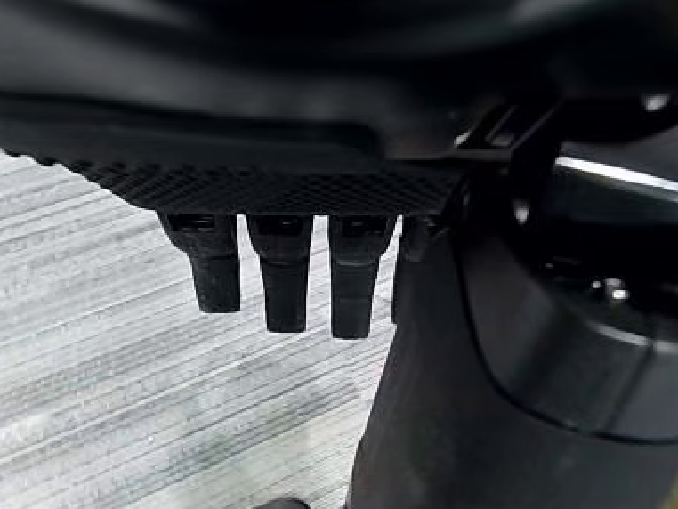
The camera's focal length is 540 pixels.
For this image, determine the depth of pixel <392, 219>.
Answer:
The depth is 12.4 centimetres.
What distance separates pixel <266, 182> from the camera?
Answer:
Depth: 8.5 centimetres.
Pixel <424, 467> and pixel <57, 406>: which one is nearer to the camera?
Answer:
Pixel <424, 467> is closer.
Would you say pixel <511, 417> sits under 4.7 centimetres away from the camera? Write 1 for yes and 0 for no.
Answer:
0
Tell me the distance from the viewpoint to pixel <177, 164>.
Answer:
It's about 7.1 centimetres away.
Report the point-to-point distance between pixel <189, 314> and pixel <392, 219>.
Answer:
About 48.6 centimetres apart.
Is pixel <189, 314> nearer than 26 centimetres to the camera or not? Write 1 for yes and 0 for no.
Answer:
0
